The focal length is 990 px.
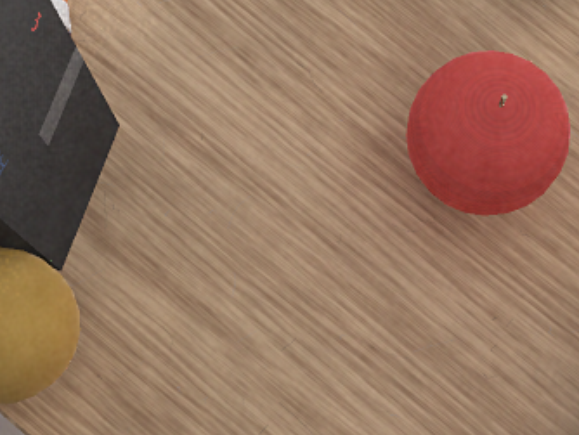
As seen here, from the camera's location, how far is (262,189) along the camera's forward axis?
54.8 centimetres

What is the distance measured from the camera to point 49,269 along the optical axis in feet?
1.613

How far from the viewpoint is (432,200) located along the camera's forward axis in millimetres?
543

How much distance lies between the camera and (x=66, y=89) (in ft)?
1.542

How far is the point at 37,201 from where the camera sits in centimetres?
47.6

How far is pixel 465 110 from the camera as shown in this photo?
18.76 inches

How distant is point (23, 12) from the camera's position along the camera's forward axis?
1.325 ft

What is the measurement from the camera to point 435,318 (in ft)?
1.723
